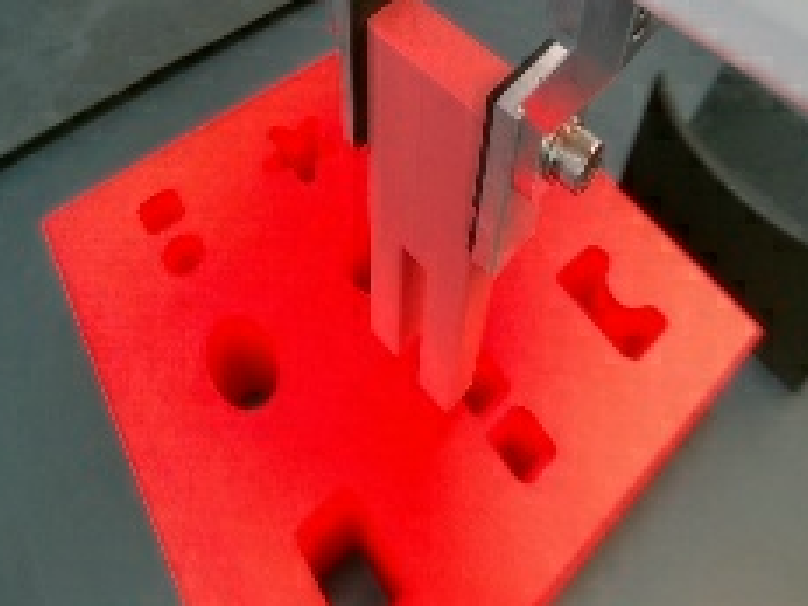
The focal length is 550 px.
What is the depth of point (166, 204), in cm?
26.2
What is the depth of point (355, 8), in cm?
12.6
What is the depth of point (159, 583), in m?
0.226
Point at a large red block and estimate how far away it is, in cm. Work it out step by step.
Pixel: (218, 285)
Edge pixels: (131, 170), (557, 586)
Apparent size = sqrt((557 - 131)^2 + (586 - 170)^2) = 595 px
Actual size: about 23.1 cm
Depth = focal length * actual size / apparent size = 550 * 23.1 / 595 = 21.4 cm
